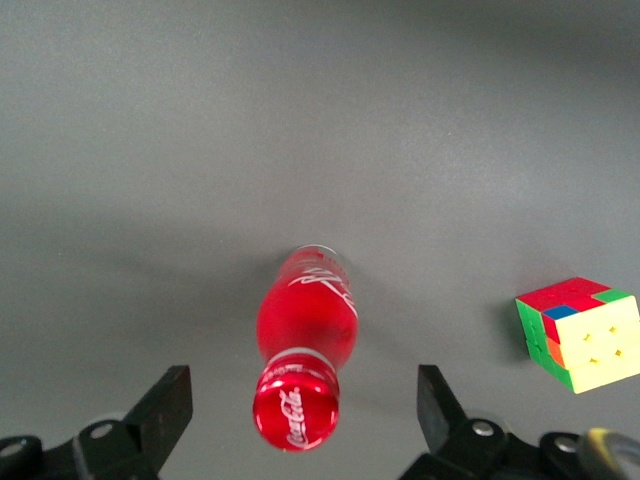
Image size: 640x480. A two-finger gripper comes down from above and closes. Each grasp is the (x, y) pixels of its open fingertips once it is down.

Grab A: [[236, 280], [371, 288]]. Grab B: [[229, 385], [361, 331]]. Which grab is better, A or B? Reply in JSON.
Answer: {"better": "B", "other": "misses"}

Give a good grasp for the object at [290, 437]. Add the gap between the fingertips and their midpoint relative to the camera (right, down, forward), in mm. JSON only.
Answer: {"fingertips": [[234, 349], [365, 357]], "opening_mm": 52, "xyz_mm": [-10, 44, 151]}

